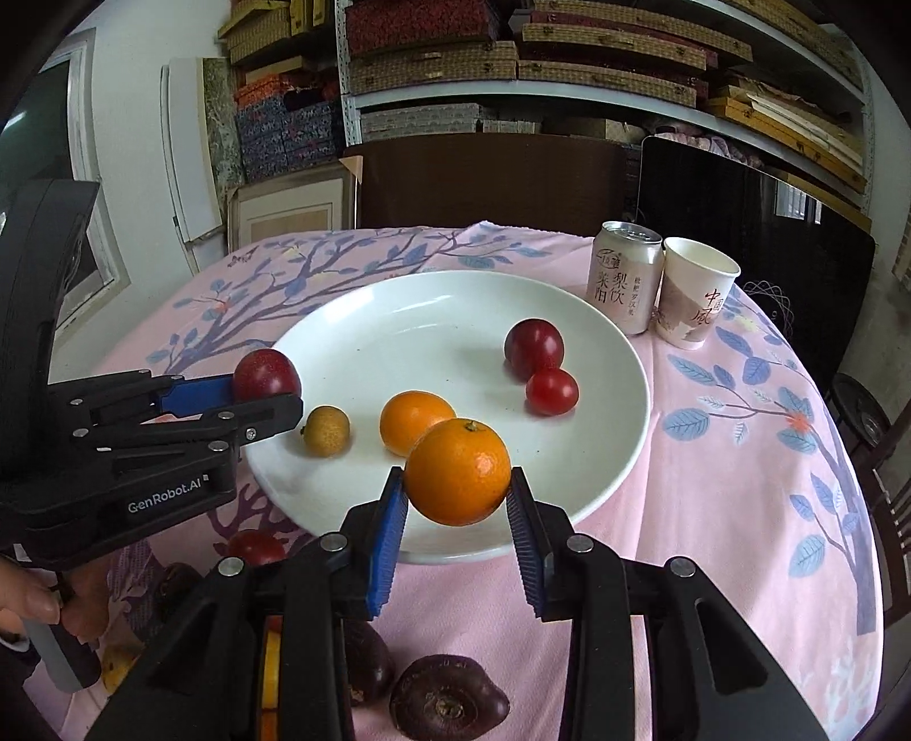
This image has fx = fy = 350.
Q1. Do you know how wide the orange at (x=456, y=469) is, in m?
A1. About 0.033 metres across.

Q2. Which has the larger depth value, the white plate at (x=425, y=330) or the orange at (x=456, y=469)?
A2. That's the white plate.

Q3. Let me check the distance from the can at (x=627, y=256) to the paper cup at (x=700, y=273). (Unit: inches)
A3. About 2.4 inches.

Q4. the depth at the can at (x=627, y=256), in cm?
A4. Close to 23.9 centimetres.

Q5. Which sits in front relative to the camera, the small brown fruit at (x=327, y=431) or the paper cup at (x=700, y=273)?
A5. That would be the small brown fruit.

